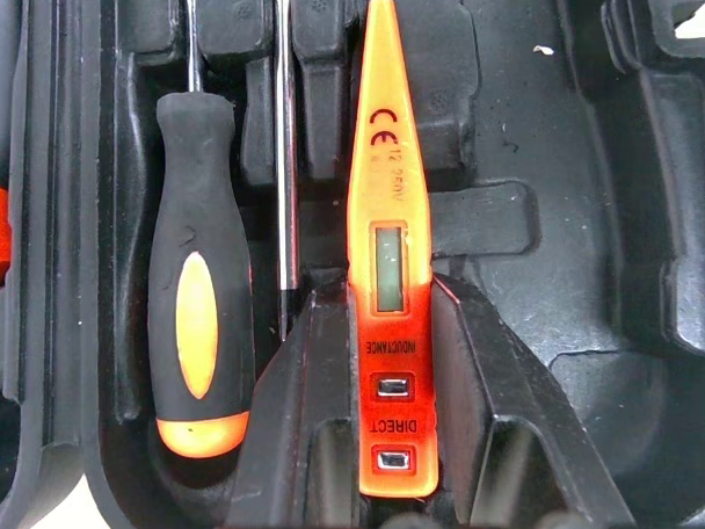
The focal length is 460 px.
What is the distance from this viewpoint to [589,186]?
0.375ft

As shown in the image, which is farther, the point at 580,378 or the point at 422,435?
the point at 580,378

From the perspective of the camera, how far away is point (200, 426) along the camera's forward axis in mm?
95

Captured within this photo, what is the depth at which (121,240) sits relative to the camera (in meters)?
0.099

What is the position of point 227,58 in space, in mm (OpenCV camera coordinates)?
(-29, -48, 107)

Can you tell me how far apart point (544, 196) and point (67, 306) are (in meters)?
0.114

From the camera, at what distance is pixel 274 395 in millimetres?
65

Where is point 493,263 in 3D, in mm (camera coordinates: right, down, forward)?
(35, 0, 114)

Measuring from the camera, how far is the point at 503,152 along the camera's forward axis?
0.383ft

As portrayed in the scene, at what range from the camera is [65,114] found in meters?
0.101

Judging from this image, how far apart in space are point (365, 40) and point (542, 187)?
0.184 ft

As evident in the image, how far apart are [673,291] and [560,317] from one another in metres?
0.024

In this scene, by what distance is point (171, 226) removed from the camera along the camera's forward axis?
0.100m

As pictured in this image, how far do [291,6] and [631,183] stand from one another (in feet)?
0.296

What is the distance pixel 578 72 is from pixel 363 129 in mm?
63

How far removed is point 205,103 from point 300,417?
3.00 inches

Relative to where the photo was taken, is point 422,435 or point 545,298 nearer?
point 422,435

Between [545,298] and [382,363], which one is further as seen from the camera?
[545,298]

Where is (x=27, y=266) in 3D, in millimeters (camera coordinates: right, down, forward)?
(-70, 0, 97)

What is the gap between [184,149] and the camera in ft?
0.336

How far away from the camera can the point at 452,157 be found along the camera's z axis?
0.329 feet
